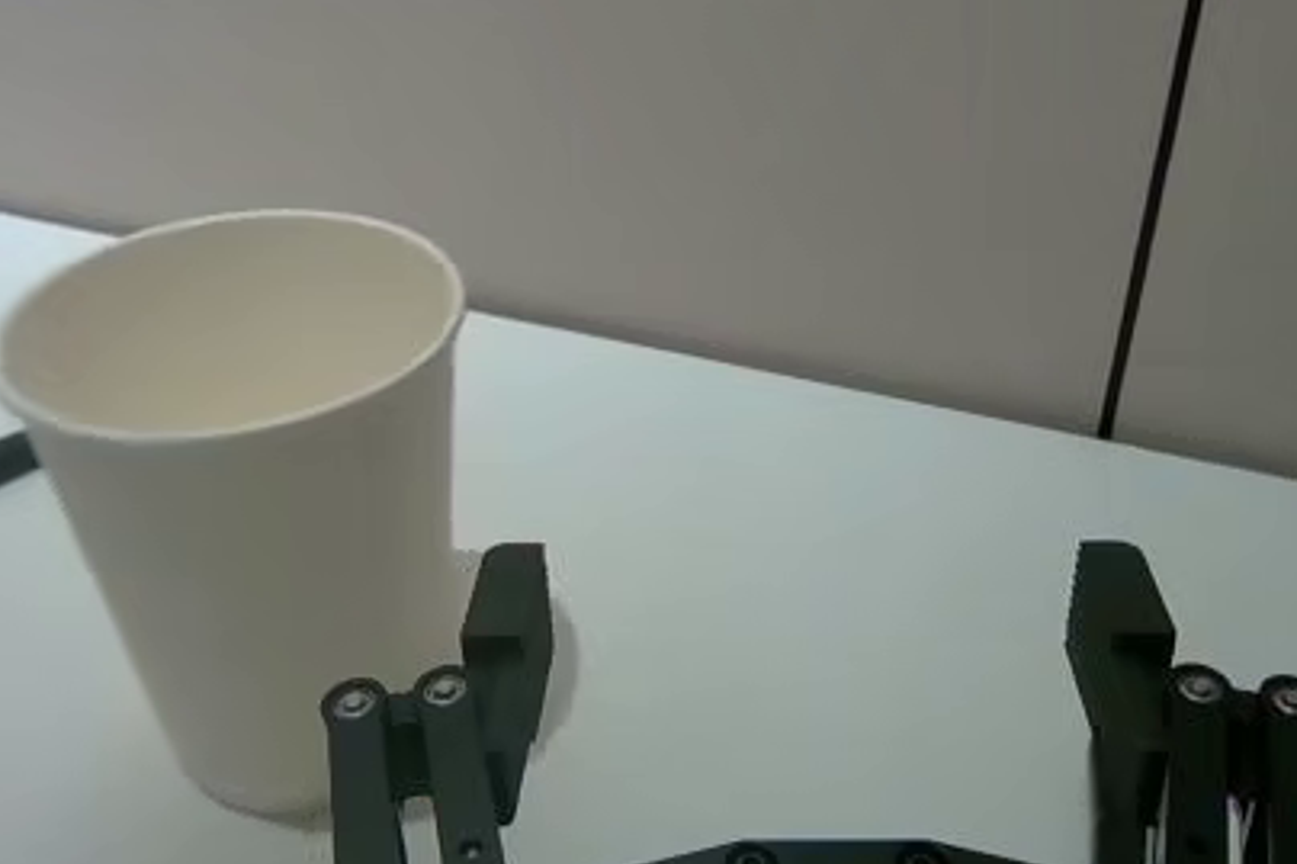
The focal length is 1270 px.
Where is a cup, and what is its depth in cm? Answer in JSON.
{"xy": [229, 387], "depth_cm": 28.9}
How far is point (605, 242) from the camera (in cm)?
44.4
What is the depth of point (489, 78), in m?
0.43
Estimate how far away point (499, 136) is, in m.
0.44
